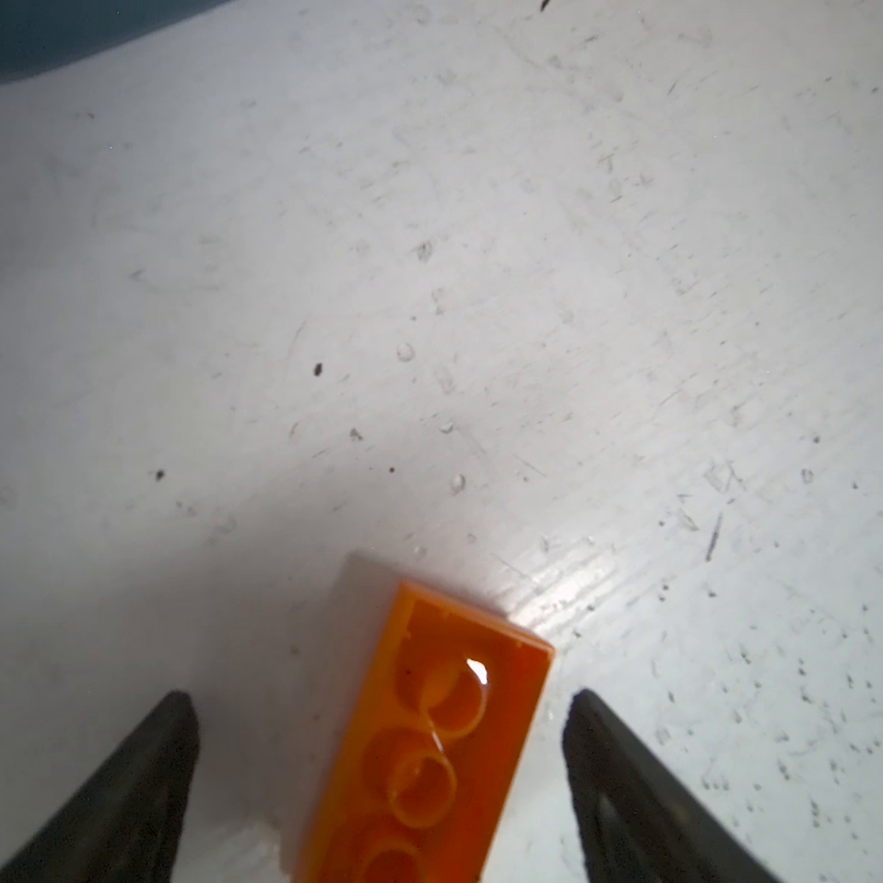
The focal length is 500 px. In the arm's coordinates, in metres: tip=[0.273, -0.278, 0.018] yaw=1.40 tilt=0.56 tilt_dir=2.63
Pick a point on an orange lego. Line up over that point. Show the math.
Orange lego: at (437, 731)
Spot straight below the gripper: (374, 717)
Error right in the image ≈ 0.013 m
Error up in the image ≈ -0.003 m
Image right, in the arm's axes = (cos(yaw), sin(yaw)) = (cos(1.40), sin(1.40)) = (0.170, 0.985)
Image up, in the arm's axes = (-sin(yaw), cos(yaw)) = (-0.985, 0.170)
Move = error right × image right + error up × image up = 0.013 × (0.170, 0.985) + (-0.003) × (-0.985, 0.170) = (0.005, 0.012) m
Goal = tip + move = (0.273, -0.278) + (0.005, 0.012) = (0.278, -0.266) m
Length of the move = √(0.005² + 0.012²) = 0.013 m
Lined up before moving (within 0.02 m)? 0.013 < 0.02, so yes
